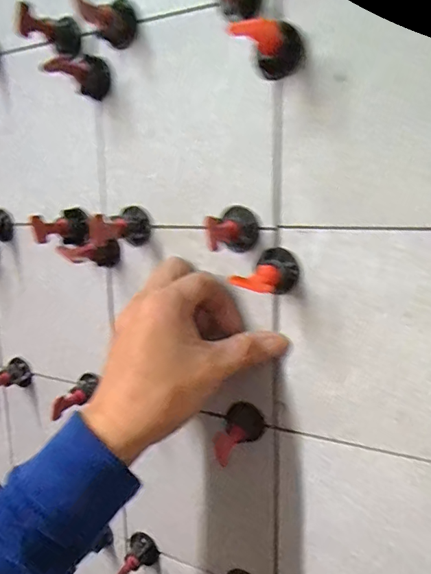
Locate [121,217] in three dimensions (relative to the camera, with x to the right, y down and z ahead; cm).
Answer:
(-7.4, -5.4, 34.5)

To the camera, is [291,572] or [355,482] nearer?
[355,482]

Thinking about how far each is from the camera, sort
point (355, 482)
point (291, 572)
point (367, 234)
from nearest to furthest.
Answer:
1. point (367, 234)
2. point (355, 482)
3. point (291, 572)

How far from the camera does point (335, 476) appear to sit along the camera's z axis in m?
0.32

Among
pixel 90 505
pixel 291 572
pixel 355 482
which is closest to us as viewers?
pixel 90 505

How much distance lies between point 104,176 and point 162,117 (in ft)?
0.24

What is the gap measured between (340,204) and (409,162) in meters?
0.05

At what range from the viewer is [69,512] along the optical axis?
24.6 centimetres

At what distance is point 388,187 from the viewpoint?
270 mm

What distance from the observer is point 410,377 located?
0.28 m

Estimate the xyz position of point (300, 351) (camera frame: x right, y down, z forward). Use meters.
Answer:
(0.060, 0.045, 0.311)

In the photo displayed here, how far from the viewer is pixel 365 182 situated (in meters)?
0.28

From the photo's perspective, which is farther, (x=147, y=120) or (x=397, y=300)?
(x=147, y=120)

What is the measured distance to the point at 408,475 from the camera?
29.8cm

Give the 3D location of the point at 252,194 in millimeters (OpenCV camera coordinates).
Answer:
(26, -65, 309)

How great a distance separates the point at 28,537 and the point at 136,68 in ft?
1.03

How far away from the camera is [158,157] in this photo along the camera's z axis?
337 millimetres

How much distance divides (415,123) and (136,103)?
0.20m

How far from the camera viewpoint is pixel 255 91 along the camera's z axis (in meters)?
0.29

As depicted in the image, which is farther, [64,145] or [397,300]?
[64,145]

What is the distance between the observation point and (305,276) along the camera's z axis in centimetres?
30.1

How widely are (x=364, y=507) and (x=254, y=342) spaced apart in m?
0.14

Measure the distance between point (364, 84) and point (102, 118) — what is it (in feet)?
0.66
